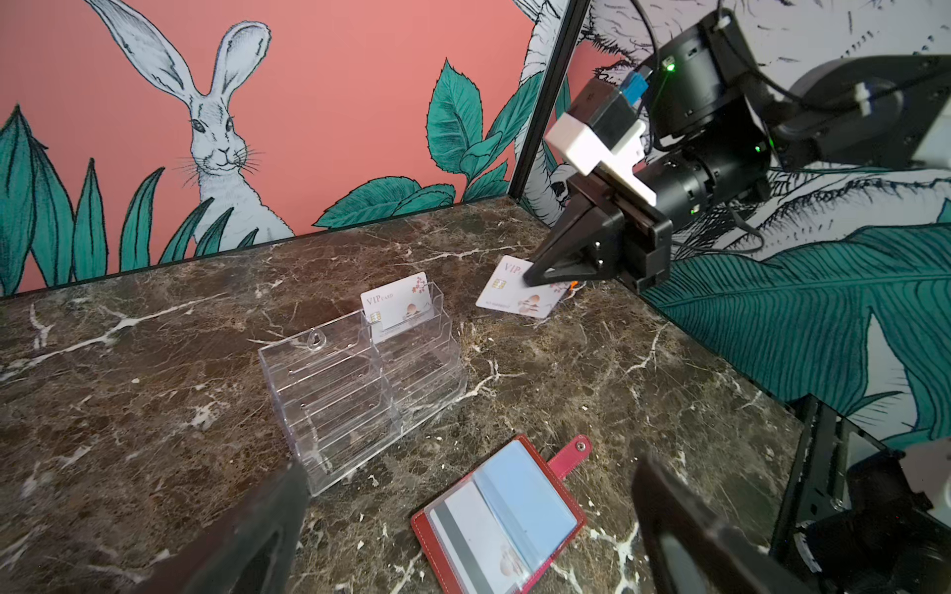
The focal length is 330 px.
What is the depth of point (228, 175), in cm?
48.3
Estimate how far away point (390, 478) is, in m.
0.34
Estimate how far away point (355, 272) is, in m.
0.54
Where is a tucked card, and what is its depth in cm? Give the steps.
Position in the image: (478, 544)
Edge pixels: (451, 561), (503, 529)
Apparent span = √((503 - 451)² + (561 - 529)²) = 61 px
True span ≈ 5.5 cm
Depth = focal length × true span / apparent span = 330 × 5.5 / 61 = 29.8 cm
